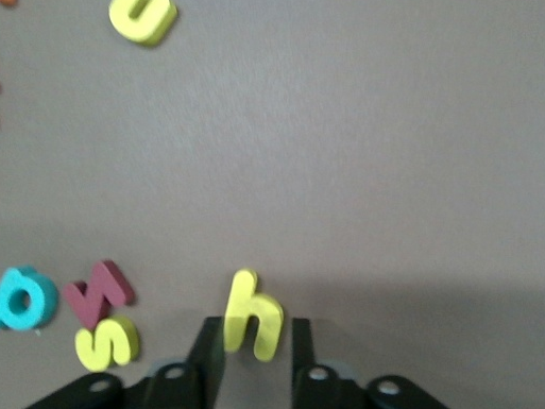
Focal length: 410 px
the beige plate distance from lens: Not found
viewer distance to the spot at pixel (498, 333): 0.16 meters
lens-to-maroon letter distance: 0.18 meters
